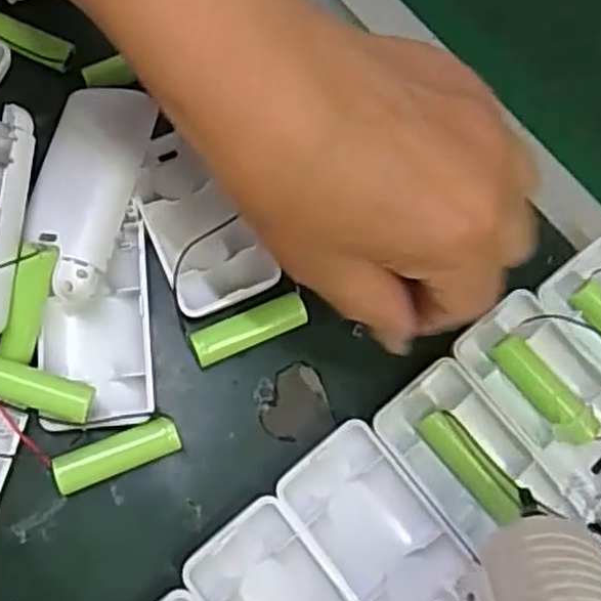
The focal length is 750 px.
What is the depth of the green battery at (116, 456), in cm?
29.4
